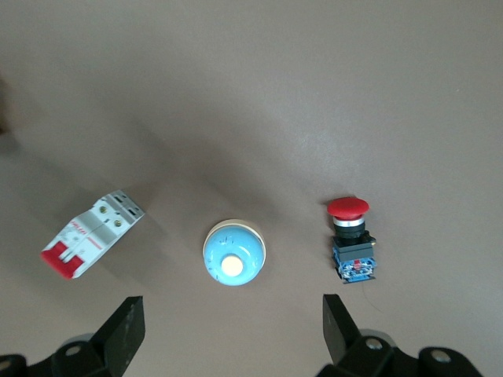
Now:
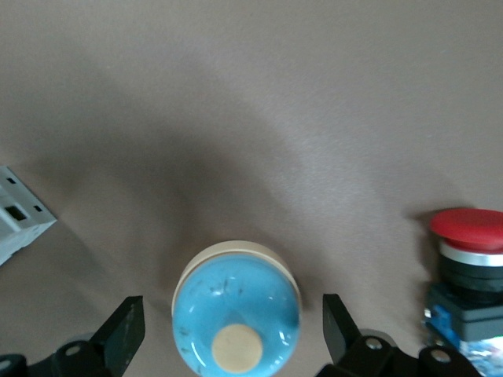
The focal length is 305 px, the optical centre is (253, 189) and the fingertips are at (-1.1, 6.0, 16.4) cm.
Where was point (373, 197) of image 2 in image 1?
[300, 194]
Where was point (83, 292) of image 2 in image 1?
[160, 246]
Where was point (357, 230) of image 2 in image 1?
[293, 210]
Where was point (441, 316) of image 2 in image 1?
[334, 252]
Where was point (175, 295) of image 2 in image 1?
[204, 245]
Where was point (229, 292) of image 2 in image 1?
[227, 243]
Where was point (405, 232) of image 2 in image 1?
[318, 211]
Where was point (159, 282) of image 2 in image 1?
[197, 239]
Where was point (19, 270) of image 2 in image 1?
[128, 238]
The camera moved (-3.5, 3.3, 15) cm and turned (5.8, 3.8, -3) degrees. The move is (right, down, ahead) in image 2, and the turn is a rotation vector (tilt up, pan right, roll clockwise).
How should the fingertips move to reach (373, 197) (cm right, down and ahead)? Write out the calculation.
Match in image 1: (300, 194)
Lens distortion: small
With the camera's turn undone = (300, 194) rotated by (-5.8, -3.8, 3) degrees = (279, 227)
Shift in x = 279 − 373 = -94 px
Pixels from centre = 279 − 253 = 26 px
Depth = (focal length × move right − pixels from centre × move ahead) / shift = (305 × (-3.5) − 26 × 15) / (-94) = (-1067.5 − 390) / (-94) = -1457.5 / (-94) = 15.5 cm
Right of the camera = (x − centre x) × depth / focal length = (373 − 253) × 15.5 / 305 = 6.1 cm
Down from the camera = (y − centre y) × depth / focal length = (197 − 189) × 15.5 / 305 = 0.4 cm
From the fingertips = (right, down, depth) − fingertips = (6.1, 0.4, 15.5) − (-1.1, 6.0, 16.4) = (7.2, -5.6, -0.9) cm
Between the fingers? no
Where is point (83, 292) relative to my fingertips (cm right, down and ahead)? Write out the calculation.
Match in image 1: (160, 246)
Lens distortion: small
With the camera's turn undone = (160, 246) rotated by (-5.8, -3.8, 3) degrees = (131, 275)
Shift in x = 131 − 83 = 48 px
Pixels from centre = 131 − 253 = -122 px
Depth = (focal length × move right − pixels from centre × move ahead) / shift = (305 × (-3.5) − (-122) × 15) / 48 = (-1067.5 − (-1830)) / 48 = 762.5 / 48 = 15.9 cm
Right of the camera = (x − centre x) × depth / focal length = (83 − 253) × 15.9 / 305 = -8.9 cm
Down from the camera = (y − centre y) × depth / focal length = (292 − 189) × 15.9 / 305 = 5.4 cm
From the fingertips = (right, down, depth) − fingertips = (-8.9, 5.4, 15.9) − (-1.1, 6.0, 16.4) = (-7.8, -0.6, -0.5) cm
Between the fingers? no
